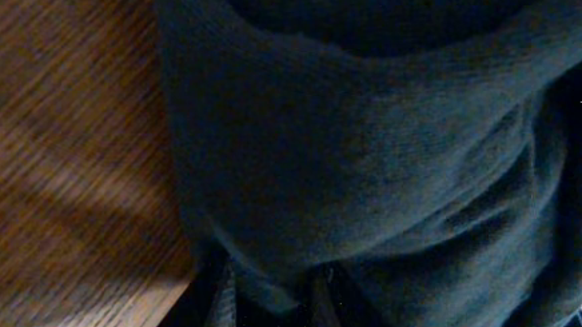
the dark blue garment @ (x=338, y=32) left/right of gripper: Right.
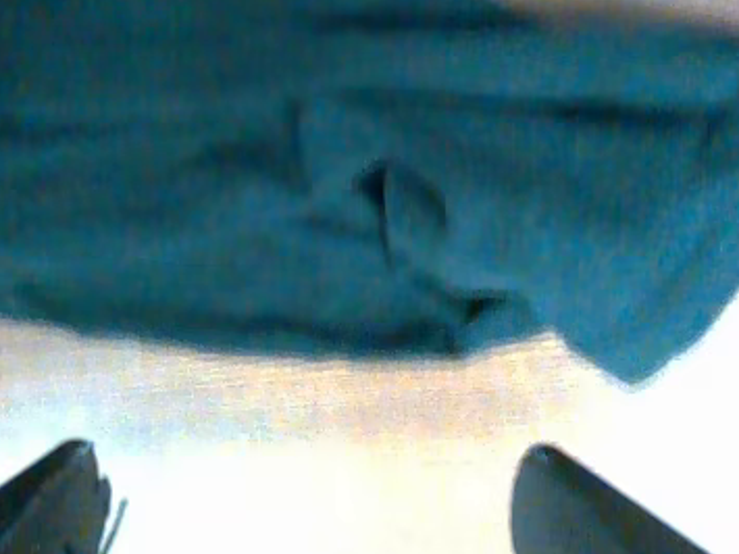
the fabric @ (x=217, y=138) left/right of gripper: Left.
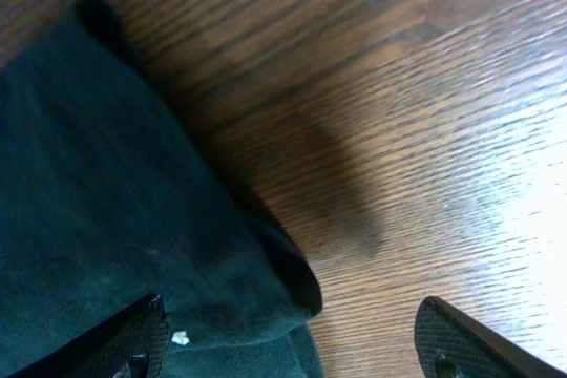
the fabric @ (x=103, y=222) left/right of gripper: Left.
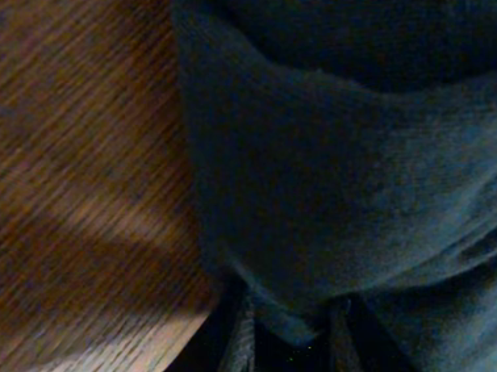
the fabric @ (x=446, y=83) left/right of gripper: Right.
